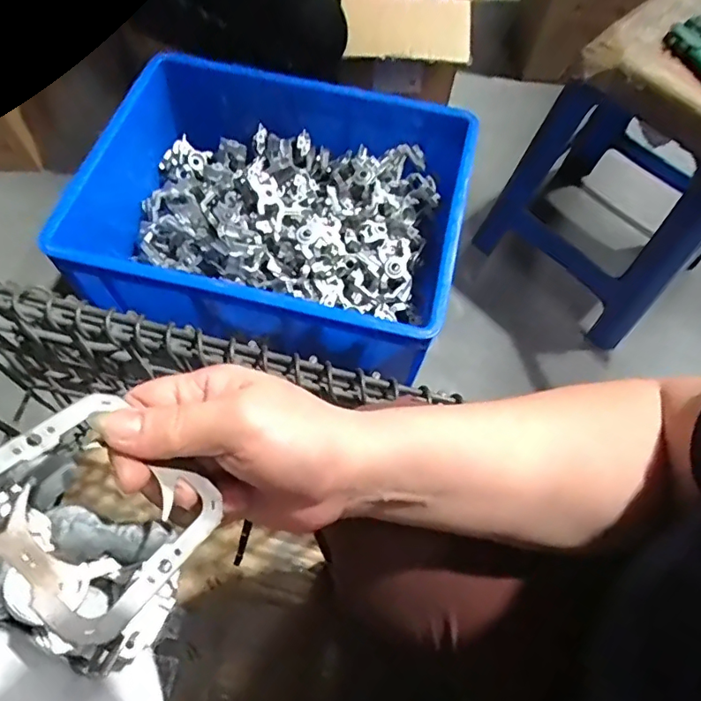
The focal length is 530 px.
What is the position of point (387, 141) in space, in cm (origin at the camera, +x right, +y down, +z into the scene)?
(6.1, -35.0, 88.9)

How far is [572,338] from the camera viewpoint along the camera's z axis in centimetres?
103.3

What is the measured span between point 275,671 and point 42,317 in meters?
0.466

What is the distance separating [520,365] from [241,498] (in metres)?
0.808

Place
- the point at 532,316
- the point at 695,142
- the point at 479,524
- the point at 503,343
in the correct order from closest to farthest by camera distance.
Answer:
1. the point at 479,524
2. the point at 695,142
3. the point at 503,343
4. the point at 532,316

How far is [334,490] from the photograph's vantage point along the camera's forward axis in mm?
229

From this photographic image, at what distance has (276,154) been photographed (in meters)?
0.848

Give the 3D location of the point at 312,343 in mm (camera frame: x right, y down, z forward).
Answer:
(-52, -9, 731)

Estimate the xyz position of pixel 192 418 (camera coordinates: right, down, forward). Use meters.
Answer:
(-0.062, 0.027, 0.208)

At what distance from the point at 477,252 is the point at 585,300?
22.7 centimetres

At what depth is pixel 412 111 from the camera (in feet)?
2.784

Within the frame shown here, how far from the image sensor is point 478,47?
4.491ft

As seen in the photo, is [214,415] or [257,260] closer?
[214,415]

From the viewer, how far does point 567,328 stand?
3.351ft

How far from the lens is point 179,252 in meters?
0.844

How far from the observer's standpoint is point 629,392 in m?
0.299

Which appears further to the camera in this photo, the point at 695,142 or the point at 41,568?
the point at 695,142

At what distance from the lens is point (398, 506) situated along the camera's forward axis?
0.251 metres

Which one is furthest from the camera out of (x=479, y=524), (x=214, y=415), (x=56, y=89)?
(x=56, y=89)

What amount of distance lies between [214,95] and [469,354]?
62.4cm

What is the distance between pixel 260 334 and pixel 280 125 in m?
0.411

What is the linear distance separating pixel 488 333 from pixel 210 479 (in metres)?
0.802

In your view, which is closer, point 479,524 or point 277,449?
point 277,449
